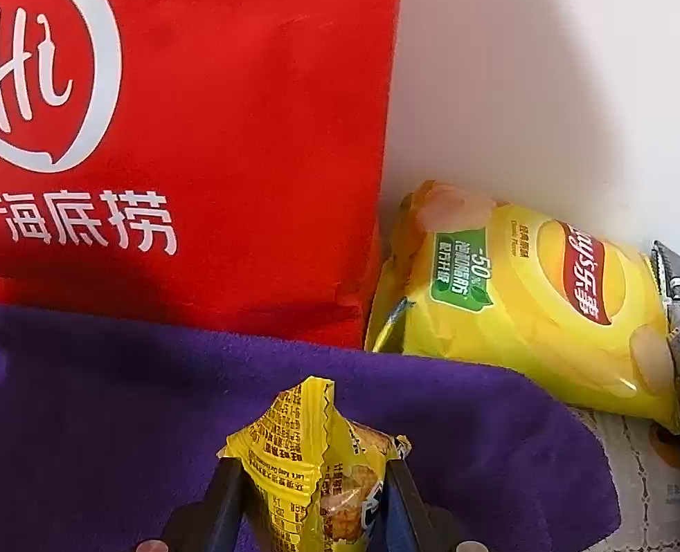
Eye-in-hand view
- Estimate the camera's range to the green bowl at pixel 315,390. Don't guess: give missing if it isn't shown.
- missing
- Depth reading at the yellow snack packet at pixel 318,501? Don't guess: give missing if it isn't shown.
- around 80 mm
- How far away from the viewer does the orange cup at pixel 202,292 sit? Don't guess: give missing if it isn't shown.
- missing
